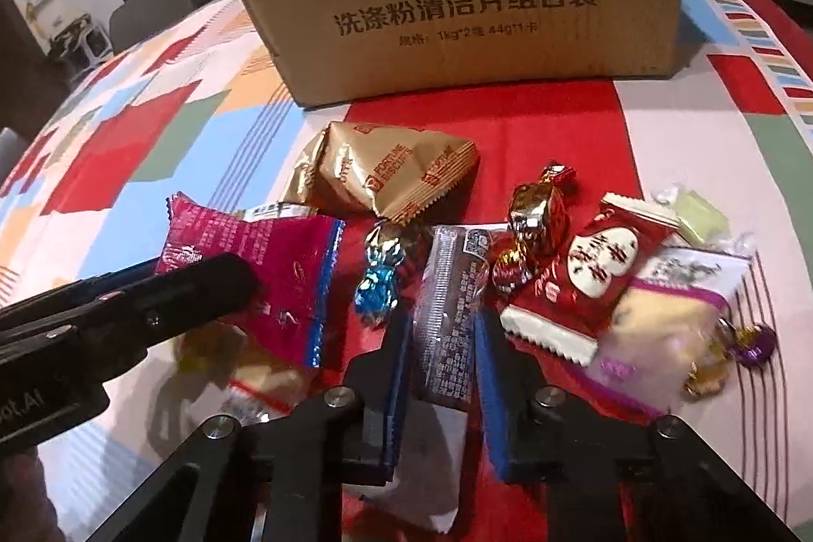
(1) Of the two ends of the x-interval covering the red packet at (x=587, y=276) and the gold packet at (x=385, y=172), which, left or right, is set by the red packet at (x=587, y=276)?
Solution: right
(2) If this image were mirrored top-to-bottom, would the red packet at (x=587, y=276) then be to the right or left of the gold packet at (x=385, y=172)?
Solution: right
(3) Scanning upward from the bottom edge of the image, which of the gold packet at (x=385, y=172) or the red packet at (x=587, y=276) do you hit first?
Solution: the red packet
